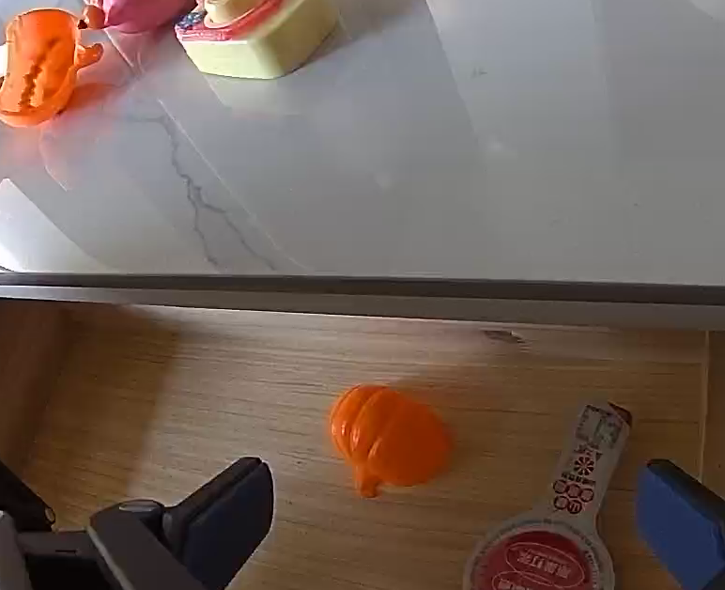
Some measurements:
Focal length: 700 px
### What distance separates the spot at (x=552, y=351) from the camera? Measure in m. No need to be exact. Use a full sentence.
Seen from the camera, the spot at (x=552, y=351) lies at a depth of 0.31 m.

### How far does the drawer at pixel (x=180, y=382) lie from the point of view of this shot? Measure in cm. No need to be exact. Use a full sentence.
The estimated depth of the drawer at pixel (x=180, y=382) from the camera is 37 cm.

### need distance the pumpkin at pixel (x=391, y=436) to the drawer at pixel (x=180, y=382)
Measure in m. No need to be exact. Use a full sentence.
From the pumpkin at pixel (x=391, y=436) to the drawer at pixel (x=180, y=382) it is 0.13 m.

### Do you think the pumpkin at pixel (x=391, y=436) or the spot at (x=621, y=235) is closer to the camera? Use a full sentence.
Of the pumpkin at pixel (x=391, y=436) and the spot at (x=621, y=235), nearest the camera position is the spot at (x=621, y=235).

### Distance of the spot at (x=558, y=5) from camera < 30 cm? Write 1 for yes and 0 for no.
1

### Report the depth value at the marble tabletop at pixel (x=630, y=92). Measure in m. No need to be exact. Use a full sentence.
Seen from the camera, the marble tabletop at pixel (x=630, y=92) lies at a depth of 0.18 m.

